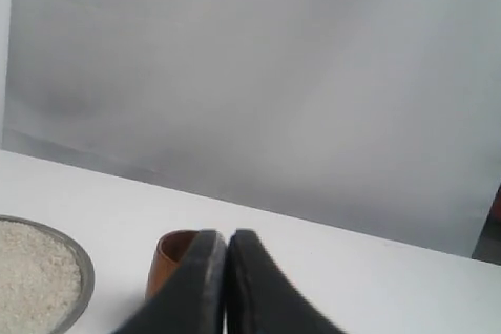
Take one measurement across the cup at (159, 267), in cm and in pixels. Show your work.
Actual size ≈ 6.4 cm
Endpoints: (146, 292), (182, 230)
Size in pixels = √((182 − 146)² + (292 − 230)²) = 72 px
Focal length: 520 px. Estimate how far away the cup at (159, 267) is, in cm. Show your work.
Distance = focal length × actual size ÷ size in pixels = 520 × 6.4 ÷ 72 = 46.2 cm
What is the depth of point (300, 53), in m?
0.770
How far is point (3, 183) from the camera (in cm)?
68.5
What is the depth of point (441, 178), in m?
0.774
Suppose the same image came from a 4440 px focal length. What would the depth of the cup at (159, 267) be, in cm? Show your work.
Distance = focal length × actual size ÷ size in pixels = 4440 × 6.4 ÷ 72 = 394.7 cm
